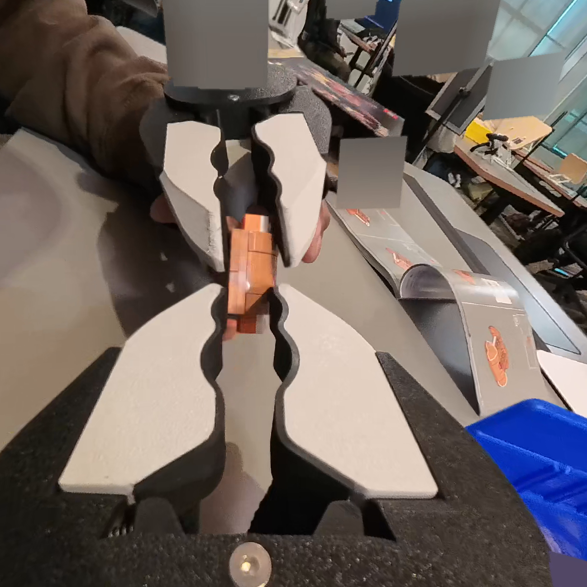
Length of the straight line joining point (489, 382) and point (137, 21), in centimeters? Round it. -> 154
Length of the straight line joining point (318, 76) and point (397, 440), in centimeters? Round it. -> 71
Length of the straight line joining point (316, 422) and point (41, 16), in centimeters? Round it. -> 36
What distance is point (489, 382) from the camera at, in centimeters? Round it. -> 34
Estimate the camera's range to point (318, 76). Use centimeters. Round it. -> 66
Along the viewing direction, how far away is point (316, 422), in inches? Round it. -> 3
